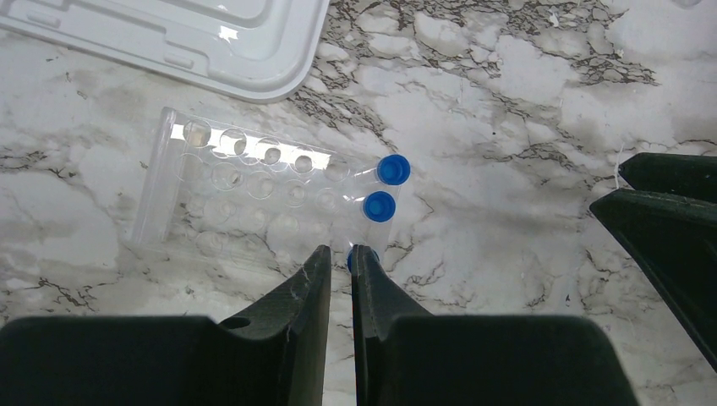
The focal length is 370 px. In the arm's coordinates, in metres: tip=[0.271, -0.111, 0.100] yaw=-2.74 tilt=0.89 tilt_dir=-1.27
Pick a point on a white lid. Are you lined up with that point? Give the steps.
White lid: at (235, 46)
Spot straight below the gripper: (331, 238)
Offset right in the picture ≈ -0.057 m
Offset up in the picture ≈ 0.114 m
Picture right, in the arm's axes = (cos(yaw), sin(yaw)) = (cos(-2.74), sin(-2.74)) = (-0.920, -0.391)
Picture up, in the arm's axes = (-sin(yaw), cos(yaw)) = (0.391, -0.920)
Move = offset right × picture right + offset up × picture up = -0.057 × (-0.920, -0.391) + 0.114 × (0.391, -0.920) = (0.097, -0.083) m
Target = tip + move = (0.271, -0.111) + (0.097, -0.083) = (0.368, -0.194) m
Length of the move = √(0.097² + (-0.083)²) = 0.128 m
Lined up (within 0.02 m)? 0.128 ≥ 0.02, so no
